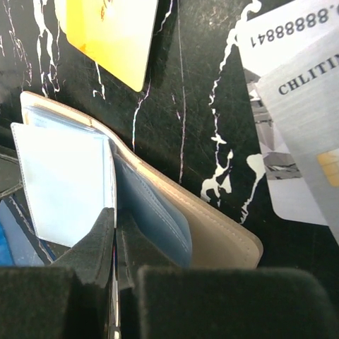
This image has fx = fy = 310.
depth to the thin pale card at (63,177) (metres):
0.161
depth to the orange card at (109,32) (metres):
0.114
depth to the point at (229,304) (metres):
0.032
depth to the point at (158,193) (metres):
0.130
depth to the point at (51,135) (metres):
0.150
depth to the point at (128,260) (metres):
0.081
